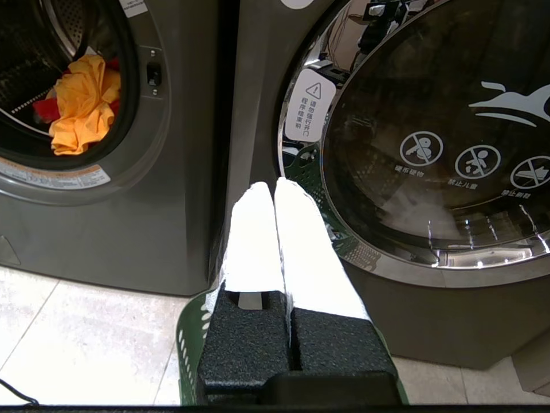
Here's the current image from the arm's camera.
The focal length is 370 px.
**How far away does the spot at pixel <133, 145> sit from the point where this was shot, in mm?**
638 mm.

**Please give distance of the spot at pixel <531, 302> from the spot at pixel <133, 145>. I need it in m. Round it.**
0.77 m.

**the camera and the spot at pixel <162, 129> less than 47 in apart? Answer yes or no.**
Yes.

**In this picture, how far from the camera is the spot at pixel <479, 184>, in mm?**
542 mm.

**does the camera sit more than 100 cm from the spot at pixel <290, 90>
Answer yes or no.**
No.

